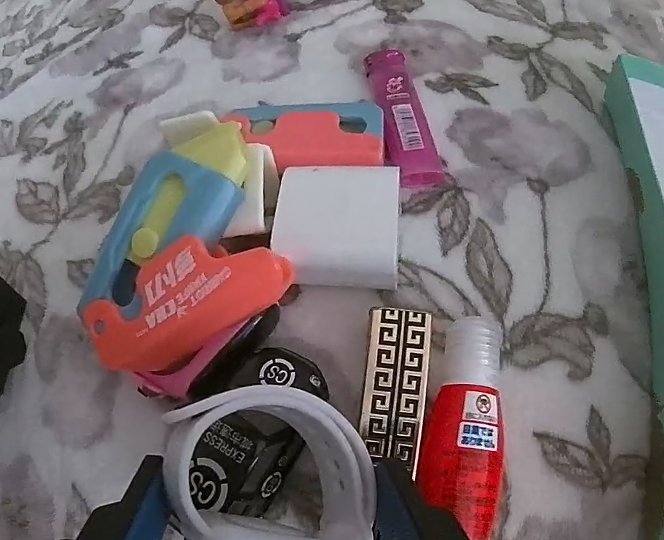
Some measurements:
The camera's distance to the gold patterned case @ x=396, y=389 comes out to 13.6 cm.
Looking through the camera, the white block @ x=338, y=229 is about 14.9 cm away.
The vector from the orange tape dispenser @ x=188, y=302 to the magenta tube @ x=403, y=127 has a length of 11.5 cm.
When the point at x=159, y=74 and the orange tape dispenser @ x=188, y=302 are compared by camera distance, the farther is the point at x=159, y=74.
